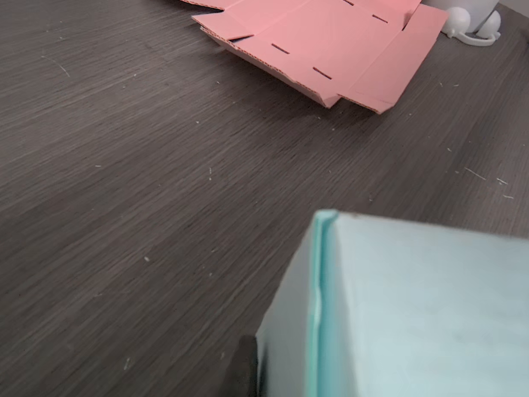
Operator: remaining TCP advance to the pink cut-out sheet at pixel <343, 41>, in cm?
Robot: approx. 25.7 centimeters
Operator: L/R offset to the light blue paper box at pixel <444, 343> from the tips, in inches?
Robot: 1.0 inches to the right
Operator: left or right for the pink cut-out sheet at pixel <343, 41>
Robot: right
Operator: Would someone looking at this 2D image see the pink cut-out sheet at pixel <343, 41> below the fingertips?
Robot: no
